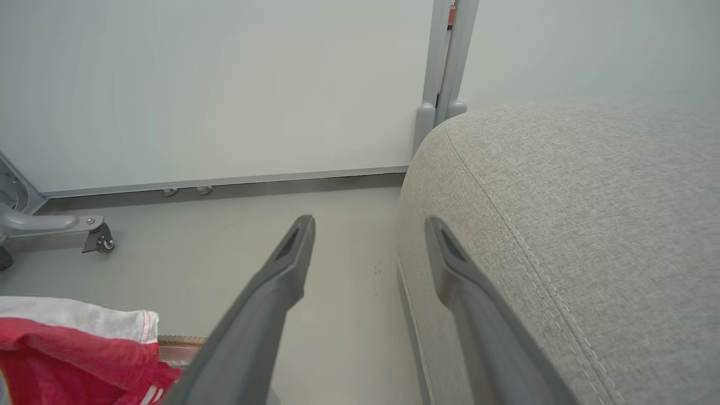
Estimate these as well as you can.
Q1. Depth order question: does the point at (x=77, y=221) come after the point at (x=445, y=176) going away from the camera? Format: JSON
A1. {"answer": true}

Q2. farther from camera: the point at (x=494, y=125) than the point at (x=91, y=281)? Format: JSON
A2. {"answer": false}

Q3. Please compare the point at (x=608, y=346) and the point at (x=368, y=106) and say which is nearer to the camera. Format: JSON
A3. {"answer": "point at (x=608, y=346)"}

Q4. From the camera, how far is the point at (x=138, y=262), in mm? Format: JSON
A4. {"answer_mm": 582}

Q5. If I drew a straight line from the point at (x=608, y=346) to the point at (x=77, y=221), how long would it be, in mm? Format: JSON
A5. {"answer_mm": 861}

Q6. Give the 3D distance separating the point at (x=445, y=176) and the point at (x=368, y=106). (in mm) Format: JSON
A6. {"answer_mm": 351}

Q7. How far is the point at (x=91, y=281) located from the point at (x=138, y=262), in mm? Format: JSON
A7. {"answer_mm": 92}

